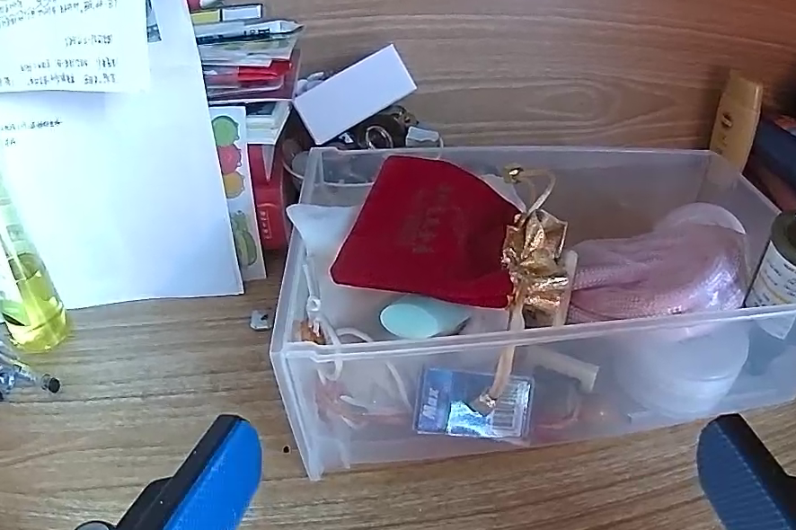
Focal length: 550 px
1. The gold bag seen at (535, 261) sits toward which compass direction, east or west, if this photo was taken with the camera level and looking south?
west
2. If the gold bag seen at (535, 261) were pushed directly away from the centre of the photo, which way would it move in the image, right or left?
right
